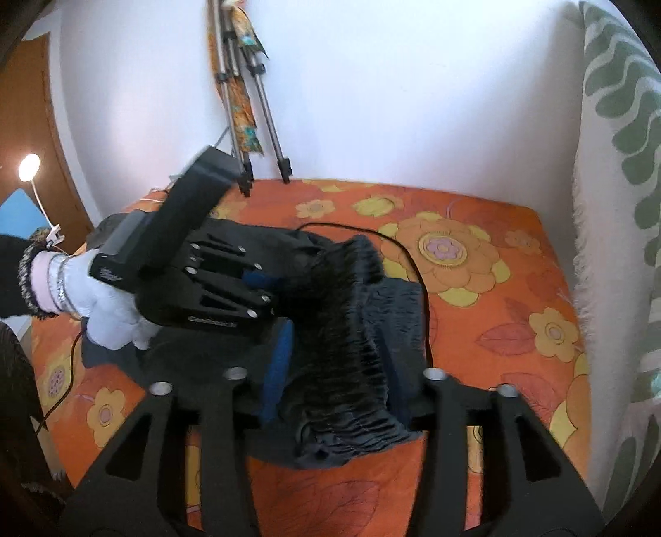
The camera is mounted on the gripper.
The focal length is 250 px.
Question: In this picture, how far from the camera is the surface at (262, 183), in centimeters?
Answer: Roughly 53.0 cm.

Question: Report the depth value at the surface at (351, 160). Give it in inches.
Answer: Depth: 17.6 in.

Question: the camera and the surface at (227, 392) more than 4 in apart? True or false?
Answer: false

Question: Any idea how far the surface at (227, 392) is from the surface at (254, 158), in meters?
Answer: The distance is about 0.554 m.

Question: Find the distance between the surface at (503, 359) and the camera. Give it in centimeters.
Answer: 17.8 cm.

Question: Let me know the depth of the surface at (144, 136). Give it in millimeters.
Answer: Approximately 562 mm.

